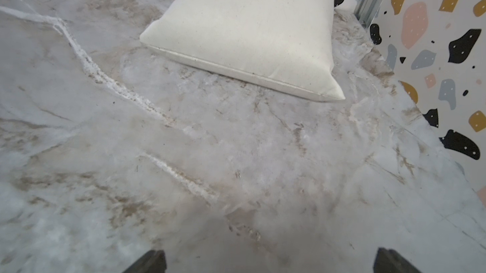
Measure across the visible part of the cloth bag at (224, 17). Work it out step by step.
Physical size ≈ 15.1 cm
Opposite edges: (161, 17), (332, 17)
Apparent size = 332 - 161 = 171 px
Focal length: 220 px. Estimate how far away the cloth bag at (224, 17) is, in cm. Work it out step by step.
Distance from the camera = focal length × physical size / apparent size = 220 × 15.1 / 171 = 19.4 cm
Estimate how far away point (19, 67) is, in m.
0.198
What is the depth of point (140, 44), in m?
0.245
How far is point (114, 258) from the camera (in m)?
0.133
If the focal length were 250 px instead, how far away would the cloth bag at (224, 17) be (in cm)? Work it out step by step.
Distance from the camera = focal length × physical size / apparent size = 250 × 15.1 / 171 = 22.1 cm
